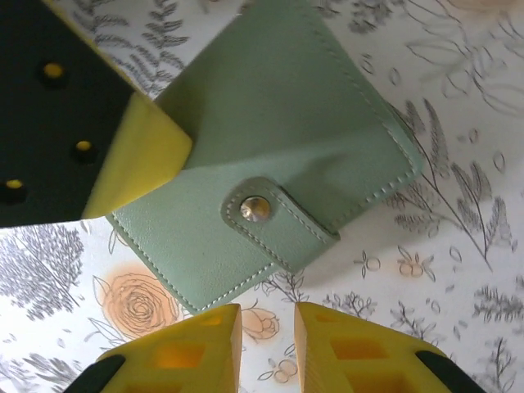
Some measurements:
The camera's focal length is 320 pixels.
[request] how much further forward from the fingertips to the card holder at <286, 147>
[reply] 3.2cm
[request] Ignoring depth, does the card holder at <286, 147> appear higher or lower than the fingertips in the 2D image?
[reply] higher
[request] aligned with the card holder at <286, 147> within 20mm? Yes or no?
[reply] no
